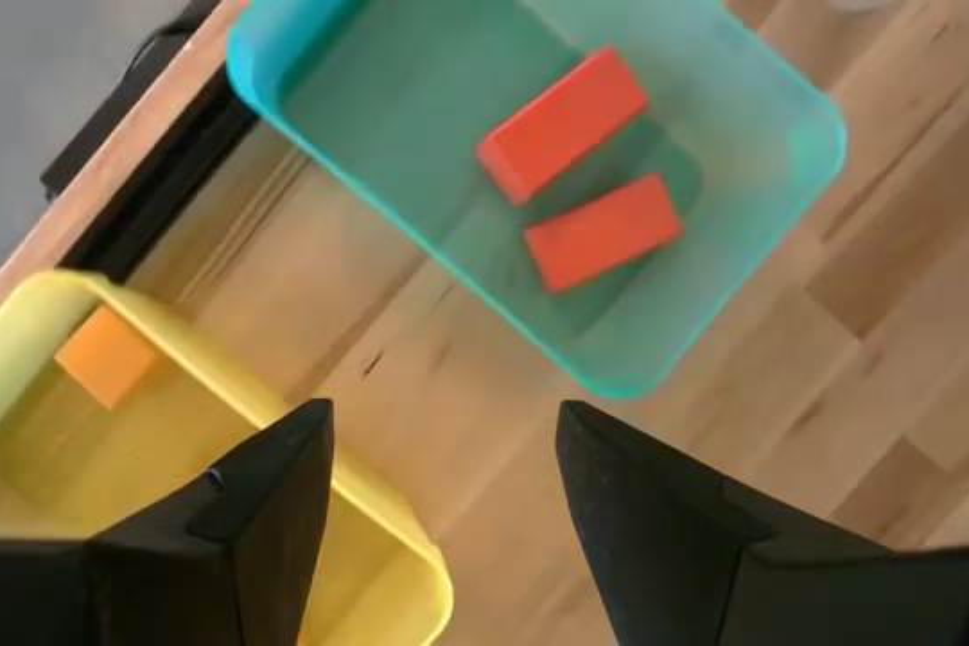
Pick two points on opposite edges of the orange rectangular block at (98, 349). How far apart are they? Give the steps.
Real size: about 3.0 cm
Endpoints: (77, 329), (135, 382)
Apparent size = sqrt((135 - 77)^2 + (382 - 329)^2) = 79 px
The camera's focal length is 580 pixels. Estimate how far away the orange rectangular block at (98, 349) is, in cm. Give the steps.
Depth = focal length * real size / apparent size = 580 * 3.0 / 79 = 22.0 cm
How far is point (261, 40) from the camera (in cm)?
20.1
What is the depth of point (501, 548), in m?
0.268
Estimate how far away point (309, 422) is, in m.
0.092
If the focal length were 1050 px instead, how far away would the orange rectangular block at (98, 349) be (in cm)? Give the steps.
Depth = focal length * real size / apparent size = 1050 * 3.0 / 79 = 39.9 cm
